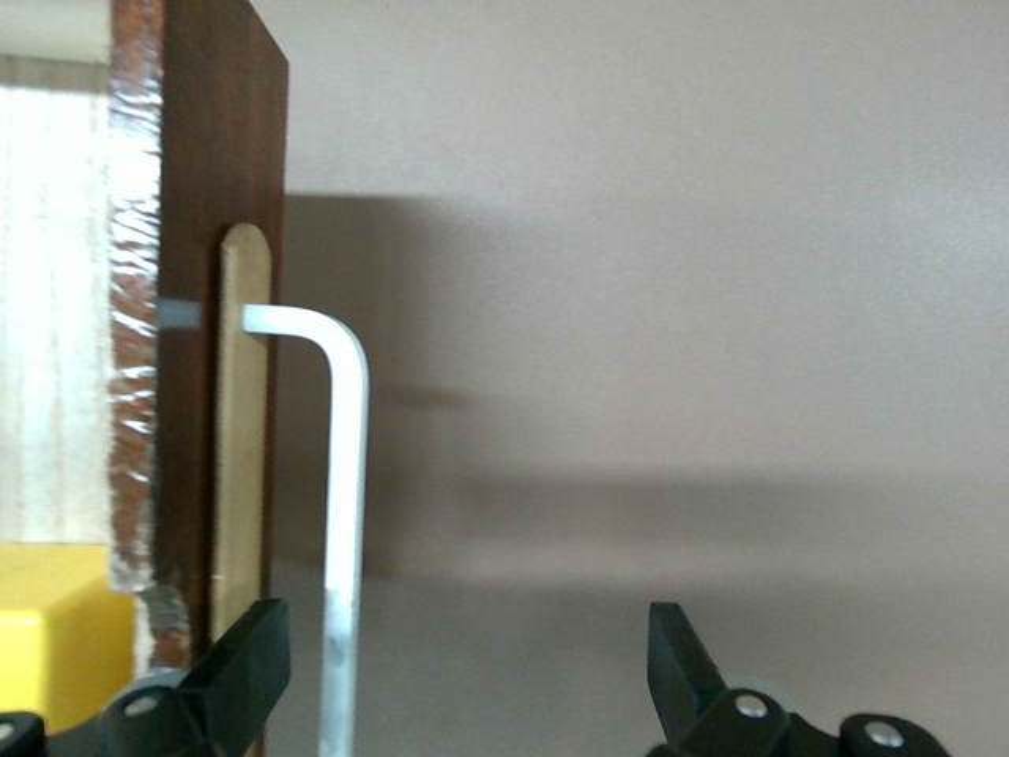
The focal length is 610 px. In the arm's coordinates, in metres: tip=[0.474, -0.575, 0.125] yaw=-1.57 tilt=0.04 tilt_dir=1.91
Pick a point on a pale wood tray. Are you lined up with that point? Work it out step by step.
Pale wood tray: pixel (48, 314)
Going straight down, the gripper lands at: (498, 483)
Gap right in the picture ~ -0.134 m
Gap up in the picture ~ 0.084 m
Picture right, in the arm's axes = (cos(yaw), sin(yaw)) = (cos(-1.57), sin(-1.57)) = (0.001, -1.000)
Picture up, in the arm's axes = (-sin(yaw), cos(yaw)) = (1.000, 0.001)
Move = gap right * picture right + gap up * picture up = -0.134 * (0.001, -1.000) + 0.084 * (1.000, 0.001) = (0.084, 0.134) m
Target = tip + move = (0.474, -0.575) + (0.084, 0.134) = (0.558, -0.441) m
Distance to move = sqrt(0.084**2 + 0.134**2) = 0.158 m
Lined up (within 0.02 m)? 0.158 >= 0.02, so no
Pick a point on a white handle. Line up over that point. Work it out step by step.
White handle: pixel (344, 521)
Going straight down, the gripper lands at: (498, 483)
Gap right in the picture ~ -0.030 m
Gap up in the picture ~ 0.029 m (measured in the arm's xy plane; from this camera angle, the point appears below the landing spot)
Picture right, in the arm's axes = (cos(yaw), sin(yaw)) = (cos(-1.57), sin(-1.57)) = (0.001, -1.000)
Picture up, in the arm's axes = (-sin(yaw), cos(yaw)) = (1.000, 0.001)
Move = gap right * picture right + gap up * picture up = -0.030 * (0.001, -1.000) + 0.029 * (1.000, 0.001) = (0.029, 0.030) m
Target = tip + move = (0.474, -0.575) + (0.029, 0.030) = (0.503, -0.545) m
Distance to move = sqrt(0.029**2 + 0.030**2) = 0.042 m
Lined up to begin with (within 0.02 m)? 0.042 >= 0.02, so no
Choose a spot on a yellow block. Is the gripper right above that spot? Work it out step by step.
Yellow block: pixel (57, 637)
Going straight down, the gripper lands at: (498, 483)
Gap right in the picture ~ -0.100 m
Gap up in the picture ~ 0.004 m
Picture right, in the arm's axes = (cos(yaw), sin(yaw)) = (cos(-1.57), sin(-1.57)) = (0.001, -1.000)
Picture up, in the arm's axes = (-sin(yaw), cos(yaw)) = (1.000, 0.001)
Move = gap right * picture right + gap up * picture up = -0.100 * (0.001, -1.000) + 0.004 * (1.000, 0.001) = (0.004, 0.100) m
Target = tip + move = (0.474, -0.575) + (0.004, 0.100) = (0.478, -0.475) m
Distance to move = sqrt(0.004**2 + 0.100**2) = 0.100 m
Lined up (within 0.02 m)? 0.100 >= 0.02, so no
